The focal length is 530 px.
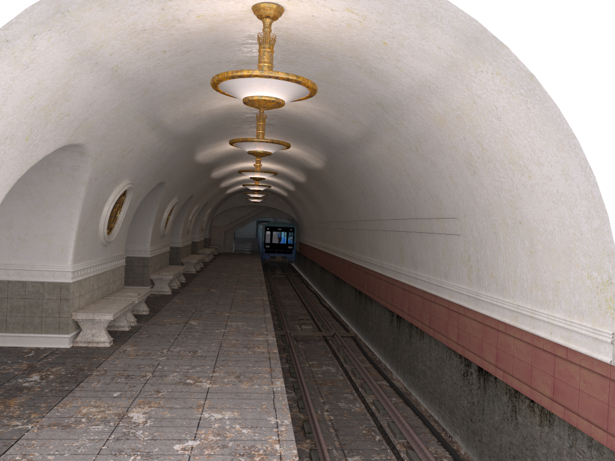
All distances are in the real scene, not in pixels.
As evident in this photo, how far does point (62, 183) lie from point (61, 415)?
355 centimetres

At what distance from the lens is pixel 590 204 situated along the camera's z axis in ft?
14.2

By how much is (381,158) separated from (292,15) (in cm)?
421

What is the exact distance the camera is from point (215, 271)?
70.0ft

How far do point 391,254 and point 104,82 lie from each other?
7.02 metres

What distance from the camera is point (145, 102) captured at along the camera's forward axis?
23.0 ft

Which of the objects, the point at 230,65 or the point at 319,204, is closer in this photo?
the point at 230,65

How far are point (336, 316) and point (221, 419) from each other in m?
12.7

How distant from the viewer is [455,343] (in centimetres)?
755

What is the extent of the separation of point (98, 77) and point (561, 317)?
511 centimetres

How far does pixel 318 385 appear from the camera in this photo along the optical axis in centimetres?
1042

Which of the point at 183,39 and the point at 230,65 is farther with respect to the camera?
the point at 230,65

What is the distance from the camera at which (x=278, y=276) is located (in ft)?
105

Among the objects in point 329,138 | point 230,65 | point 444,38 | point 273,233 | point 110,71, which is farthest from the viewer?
point 273,233

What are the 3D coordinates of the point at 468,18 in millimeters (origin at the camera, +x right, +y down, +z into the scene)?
(1228, -1617, 4055)

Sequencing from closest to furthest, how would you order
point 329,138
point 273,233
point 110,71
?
point 110,71 → point 329,138 → point 273,233

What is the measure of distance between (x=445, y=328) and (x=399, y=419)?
1.53 m

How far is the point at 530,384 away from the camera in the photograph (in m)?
5.51

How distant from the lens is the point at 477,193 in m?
6.32

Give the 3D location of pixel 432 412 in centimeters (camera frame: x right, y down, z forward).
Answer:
(203, 296, 866)

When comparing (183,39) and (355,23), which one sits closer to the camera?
(355,23)

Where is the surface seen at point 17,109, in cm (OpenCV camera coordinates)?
(-256, -107, 470)

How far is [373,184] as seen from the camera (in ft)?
35.3
